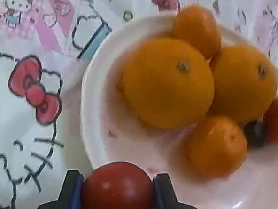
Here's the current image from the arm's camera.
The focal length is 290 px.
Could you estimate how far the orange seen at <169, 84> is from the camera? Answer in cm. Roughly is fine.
17 centimeters
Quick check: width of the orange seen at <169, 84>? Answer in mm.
65 millimeters
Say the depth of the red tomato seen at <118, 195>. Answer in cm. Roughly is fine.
11 centimeters
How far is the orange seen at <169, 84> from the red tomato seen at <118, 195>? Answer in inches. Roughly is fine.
3 inches
